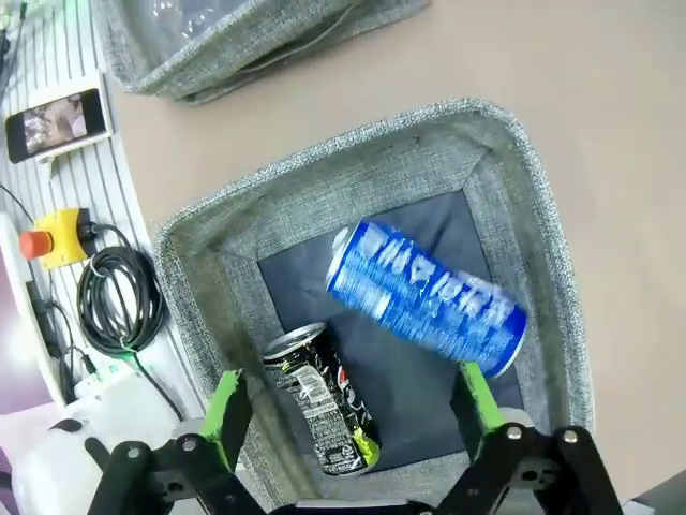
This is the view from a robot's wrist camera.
Point to any basket.
(321,182)
Taking depth into account, what's the distance between the dark can at (321,398) and pixel (367,37)?
about 263 mm
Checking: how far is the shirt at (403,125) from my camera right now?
shirt not found
Distance of pixel (293,384) relative to the blue can at (427,298)?
about 107 mm
I'd like the distance from the camera to pixel (213,245).
about 272 mm
